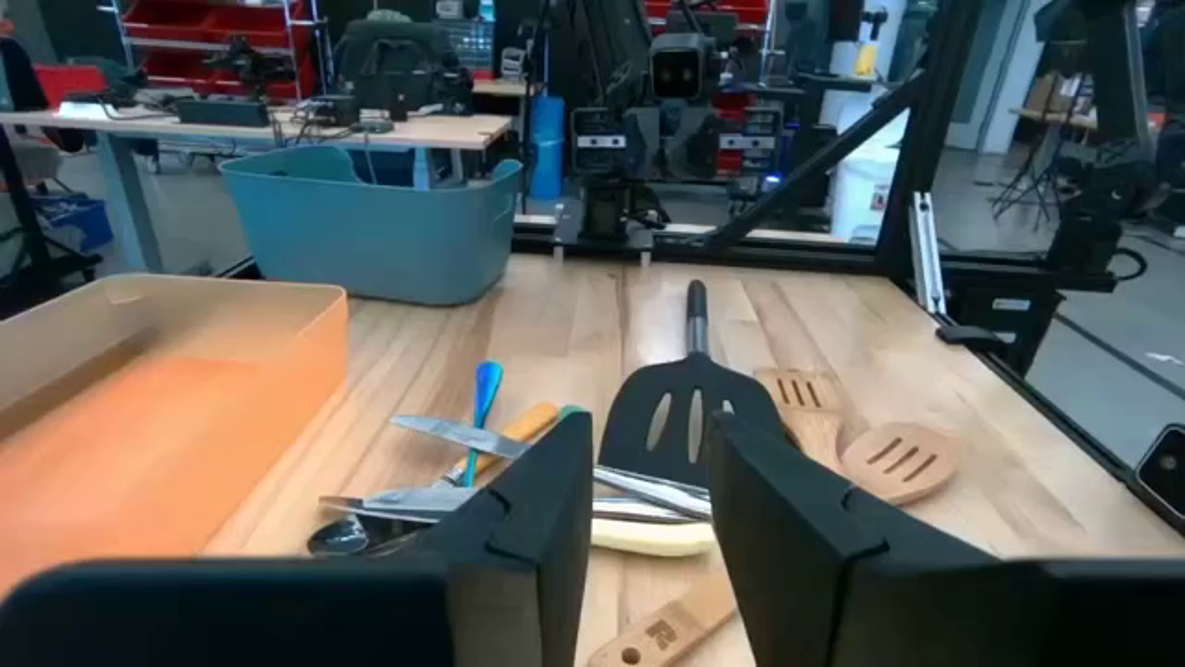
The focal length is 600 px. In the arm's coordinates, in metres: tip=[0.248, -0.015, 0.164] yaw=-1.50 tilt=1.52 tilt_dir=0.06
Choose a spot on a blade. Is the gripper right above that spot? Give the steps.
Blade: pixel (447, 428)
Spot straight below the gripper: below the picture
Gap right in the picture: about -0.096 m
Gap up in the picture: about 0.237 m
Picture right, in the arm's axes = (cos(yaw), sin(yaw)) = (cos(-1.50), sin(-1.50)) = (0.071, -0.997)
Picture up, in the arm's axes = (-sin(yaw), cos(yaw)) = (0.997, 0.071)
Move = gap right * picture right + gap up * picture up = -0.096 * (0.071, -0.997) + 0.237 * (0.997, 0.071) = (0.229, 0.113) m
Goal = tip + move = (0.248, -0.015) + (0.229, 0.113) = (0.477, 0.098) m
Length of the move = sqrt(0.229^2 + 0.113^2) = 0.255 m
Lined up (within 0.02 m)? 0.255 >= 0.02, so no
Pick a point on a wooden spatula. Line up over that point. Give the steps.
Wooden spatula: pixel (898, 460)
Spot straight below the gripper: below the picture
Gap right in the picture: about 0.205 m
Gap up in the picture: about 0.247 m
Picture right, in the arm's axes = (cos(yaw), sin(yaw)) = (cos(-1.50), sin(-1.50)) = (0.071, -0.997)
Picture up, in the arm's axes = (-sin(yaw), cos(yaw)) = (0.997, 0.071)
Move = gap right * picture right + gap up * picture up = 0.205 * (0.071, -0.997) + 0.247 * (0.997, 0.071) = (0.261, -0.187) m
Goal = tip + move = (0.248, -0.015) + (0.261, -0.187) = (0.509, -0.202) m
Length of the move = sqrt(0.261^2 + (-0.187)^2) = 0.321 m
Lined up already (within 0.02 m)? 0.321 >= 0.02, so no
